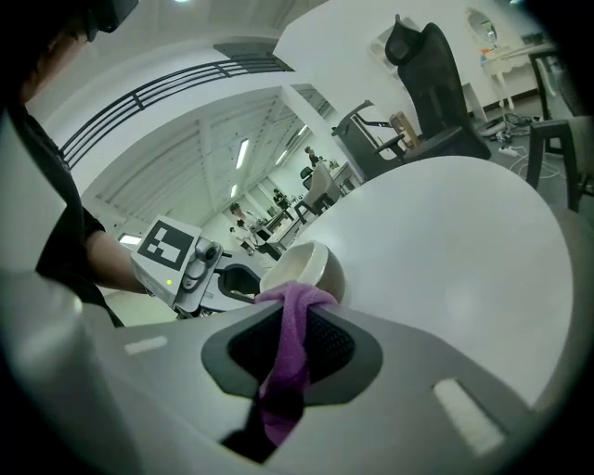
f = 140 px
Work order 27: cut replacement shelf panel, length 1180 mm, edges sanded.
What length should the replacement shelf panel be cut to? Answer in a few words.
1180 mm
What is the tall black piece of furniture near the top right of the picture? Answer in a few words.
An office chair with a headrest
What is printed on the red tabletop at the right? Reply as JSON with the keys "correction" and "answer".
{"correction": "The tabletop is white, not red.", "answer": "Nothing appears to be printed on it."}
The cloth located at x=289, y=348 — depth? (in feet) Answer in a sentence.
The cloth located at x=289, y=348 sits about 0.3ft away.
Estimate the distance between the camera and pixel x=398, y=127. (in feet) Answer in a sentence.
That's 5.1ft.
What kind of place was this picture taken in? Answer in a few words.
A large indoor workspace
Pick the farther one: pixel x=169, y=194 or pixel x=254, y=195. Answer in a sentence.
The more distant is pixel x=254, y=195.
What's the length of the vector from the cloth located at x=289, y=348 to pixel x=379, y=131? (in feet) Tell me briefly.
Close to 7.3ft.
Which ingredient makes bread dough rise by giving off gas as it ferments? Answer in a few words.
Yeast
